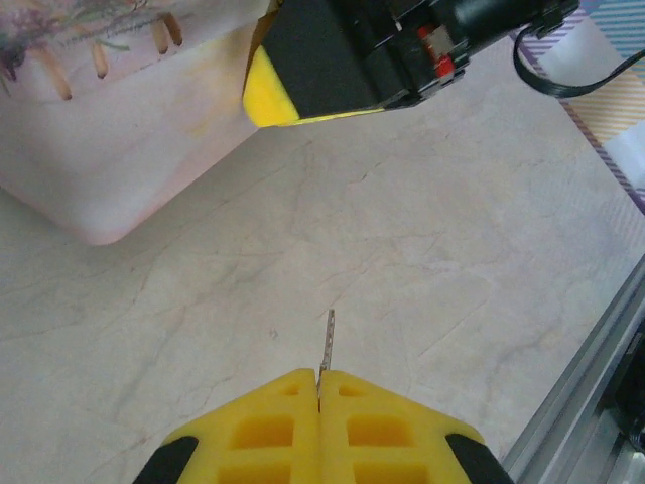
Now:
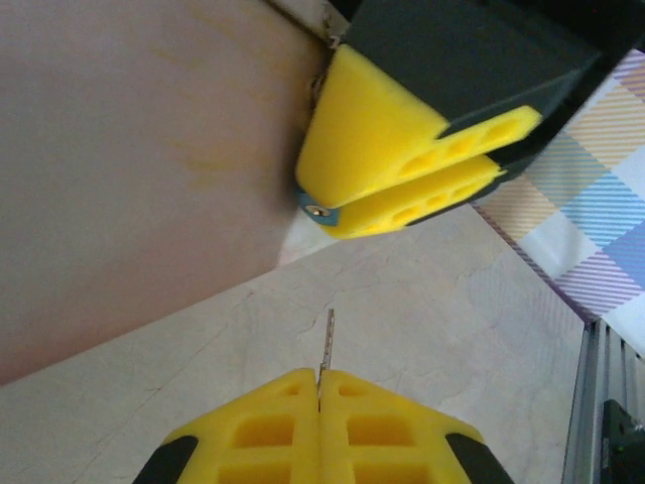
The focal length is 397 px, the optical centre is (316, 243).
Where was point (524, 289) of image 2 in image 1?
[594, 190]
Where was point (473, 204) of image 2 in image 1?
[561, 99]
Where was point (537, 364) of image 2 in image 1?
[586, 258]
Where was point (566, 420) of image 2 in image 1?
[601, 310]
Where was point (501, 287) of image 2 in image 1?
[567, 183]
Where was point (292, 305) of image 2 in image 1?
[346, 158]
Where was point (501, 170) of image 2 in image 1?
moved
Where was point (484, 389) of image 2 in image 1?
[520, 265]
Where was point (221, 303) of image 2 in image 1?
[282, 145]
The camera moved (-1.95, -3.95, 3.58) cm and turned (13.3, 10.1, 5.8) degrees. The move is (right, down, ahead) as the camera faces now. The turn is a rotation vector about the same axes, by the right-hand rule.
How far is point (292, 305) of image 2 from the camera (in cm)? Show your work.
Match in image 1: (346, 158)
Lens distortion: small
Corrected for the turn = (346, 158) rotated by (-13.3, -10.1, -5.8) degrees = (272, 252)
Parallax in y = 252 - 305 = -53 px
Pixels from centre = 252 - 243 = 9 px
Depth = (focal length * move down - pixels from centre * move ahead) / parallax = (397 * (-3.95) - 9 * 3.58) / (-53) = (-1568.15 - 32.22) / (-53) = -1600.37 / (-53) = 30.2 cm
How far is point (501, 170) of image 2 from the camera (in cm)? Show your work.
Match in image 1: it moved, so can't triangulate
Depth ≈ 13.5 cm
